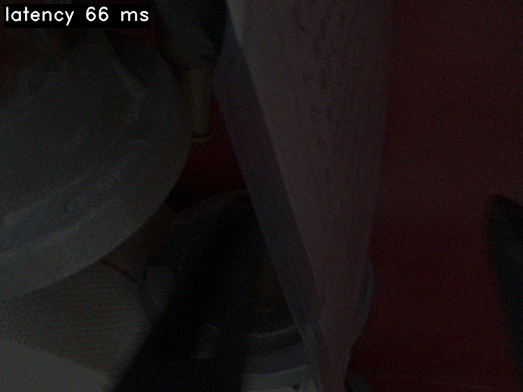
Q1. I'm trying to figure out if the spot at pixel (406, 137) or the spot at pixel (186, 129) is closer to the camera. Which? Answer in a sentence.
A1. Looking at the spot at pixel (406, 137) and the spot at pixel (186, 129), what sits nearer the lens is the spot at pixel (186, 129).

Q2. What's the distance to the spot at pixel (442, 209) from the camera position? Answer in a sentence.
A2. The estimated depth of the spot at pixel (442, 209) from the camera is 26.6 centimetres.

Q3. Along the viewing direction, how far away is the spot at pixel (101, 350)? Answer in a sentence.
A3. Along the camera's viewing axis, the spot at pixel (101, 350) is 22.4 centimetres out.

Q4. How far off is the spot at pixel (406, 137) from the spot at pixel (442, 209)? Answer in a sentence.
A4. A straight line from the spot at pixel (442, 209) to the spot at pixel (406, 137) would be 5.5 centimetres long.

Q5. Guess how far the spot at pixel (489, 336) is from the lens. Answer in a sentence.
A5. The z-distance from the camera to the spot at pixel (489, 336) is 35.7 centimetres.

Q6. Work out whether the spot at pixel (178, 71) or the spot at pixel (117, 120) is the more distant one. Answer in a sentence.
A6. Comparing the spot at pixel (117, 120) and the spot at pixel (178, 71), the more distant object is the spot at pixel (178, 71).

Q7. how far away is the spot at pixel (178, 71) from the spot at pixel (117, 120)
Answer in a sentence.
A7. Measured point to point, the spot at pixel (117, 120) and the spot at pixel (178, 71) are 3.7 centimetres apart.

